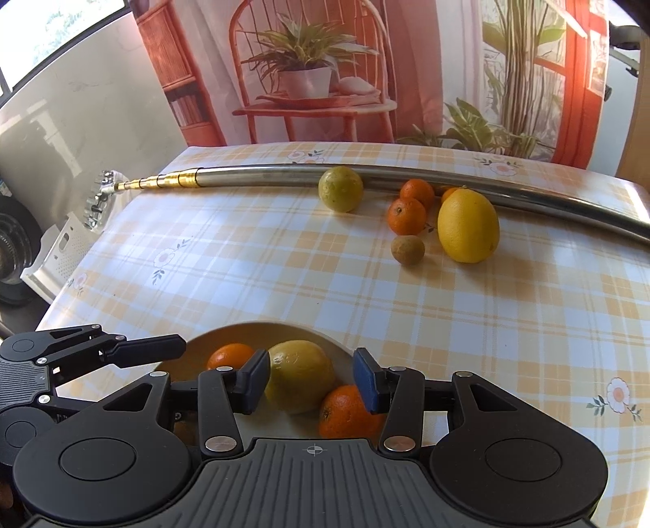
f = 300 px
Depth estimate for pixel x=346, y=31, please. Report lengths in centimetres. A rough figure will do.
Around 49 centimetres.
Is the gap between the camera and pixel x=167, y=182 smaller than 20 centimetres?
no
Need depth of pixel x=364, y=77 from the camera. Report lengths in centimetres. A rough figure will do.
I'd estimate 58 centimetres.
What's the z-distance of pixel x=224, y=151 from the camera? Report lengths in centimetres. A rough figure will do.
Its depth is about 51 centimetres.
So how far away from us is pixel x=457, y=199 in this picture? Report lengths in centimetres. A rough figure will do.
22 centimetres or so.
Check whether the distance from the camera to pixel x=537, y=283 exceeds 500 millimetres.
no
